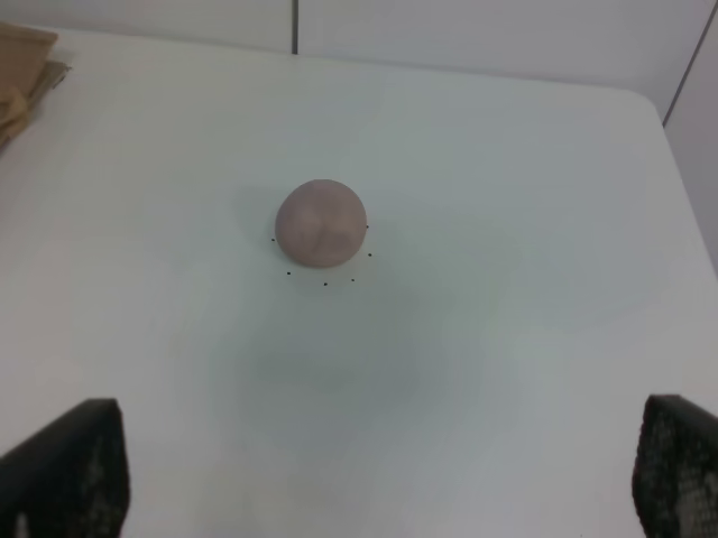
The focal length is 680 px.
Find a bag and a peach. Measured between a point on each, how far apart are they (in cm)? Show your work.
Bag: pixel (24, 66), depth ≈ 57.7 cm
Peach: pixel (321, 223), depth ≈ 48.0 cm
Offset in the image plane ≈ 28.9 cm
Depth offset = 57.7 − 48.0 = 9.7 cm
Straight-line distance = √(offset in the image plane² + depth offset²) = √(28.9² + 9.7²) = 30.5 cm
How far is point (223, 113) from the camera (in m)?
0.61
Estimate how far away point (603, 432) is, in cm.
42.5
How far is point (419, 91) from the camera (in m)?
0.66
